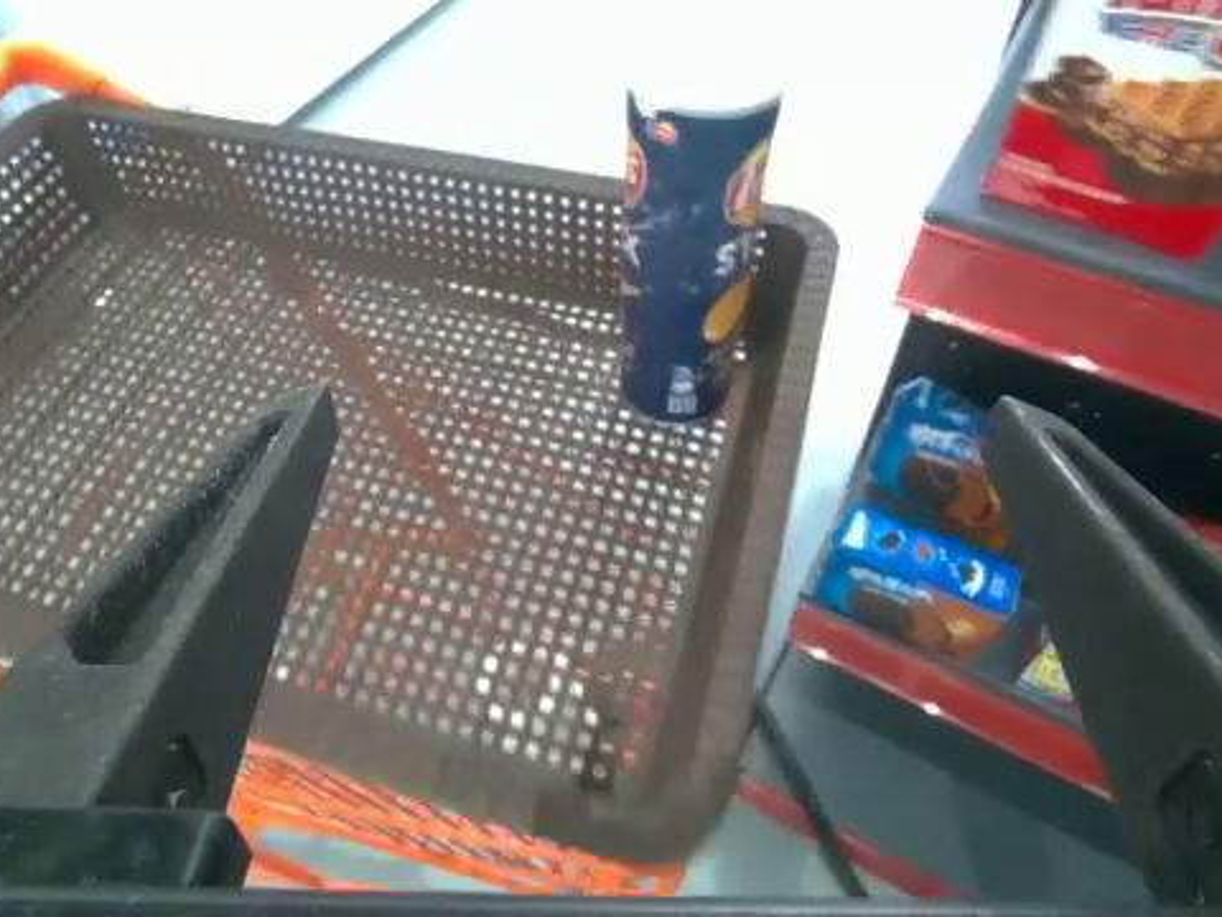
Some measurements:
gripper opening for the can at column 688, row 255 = 0.06m
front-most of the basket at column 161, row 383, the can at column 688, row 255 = The can
